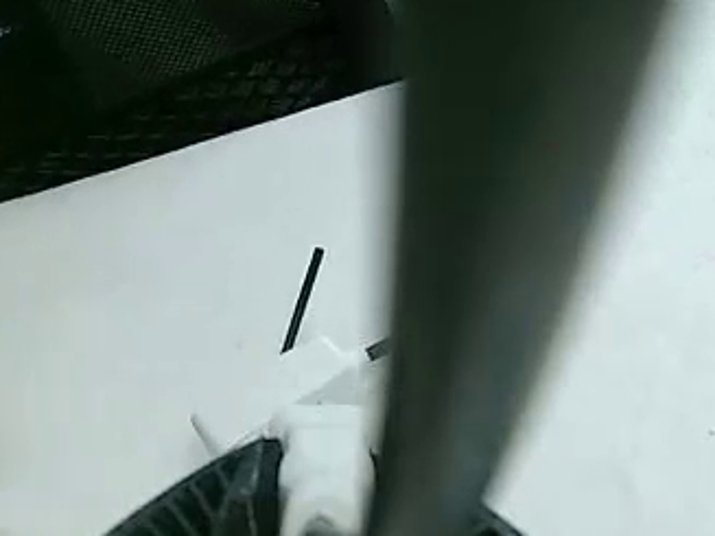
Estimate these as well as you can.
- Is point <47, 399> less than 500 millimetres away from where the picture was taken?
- Yep
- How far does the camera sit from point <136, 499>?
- About 302 millimetres.
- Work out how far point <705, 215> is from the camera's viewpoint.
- Its depth is about 319 millimetres.
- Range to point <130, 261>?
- Depth: 394 millimetres.
